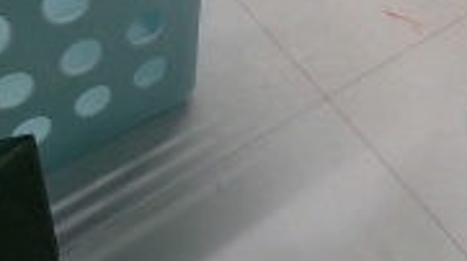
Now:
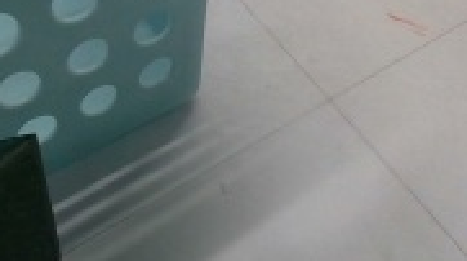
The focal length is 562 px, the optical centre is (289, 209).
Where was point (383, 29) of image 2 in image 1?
[380, 26]
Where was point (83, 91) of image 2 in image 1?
[78, 92]
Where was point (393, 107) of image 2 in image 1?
[391, 104]
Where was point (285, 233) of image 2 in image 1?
[282, 233]
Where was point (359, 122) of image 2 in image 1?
[357, 120]
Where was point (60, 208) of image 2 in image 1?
[58, 208]
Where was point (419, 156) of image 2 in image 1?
[417, 153]
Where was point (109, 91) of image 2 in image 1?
[104, 91]
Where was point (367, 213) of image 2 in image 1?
[365, 211]
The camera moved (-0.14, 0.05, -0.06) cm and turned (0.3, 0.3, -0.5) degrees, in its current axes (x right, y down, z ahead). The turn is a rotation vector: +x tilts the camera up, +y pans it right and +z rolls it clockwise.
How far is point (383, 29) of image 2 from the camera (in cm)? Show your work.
Same point in image 1: (380, 26)
Lens distortion: small
Corrected for the turn = (380, 26) rotated by (-0.3, -0.3, 0.5) degrees = (378, 30)
Shift in x = 378 − 383 = -5 px, too small to triangulate
Depth ≈ 17.9 cm
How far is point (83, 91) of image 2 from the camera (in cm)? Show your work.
Same point in image 1: (78, 92)
Lens distortion: small
Corrected for the turn = (78, 92) rotated by (-0.3, -0.3, 0.5) degrees = (76, 93)
Shift in x = 76 − 83 = -7 px, too small to triangulate
Depth ≈ 12.1 cm
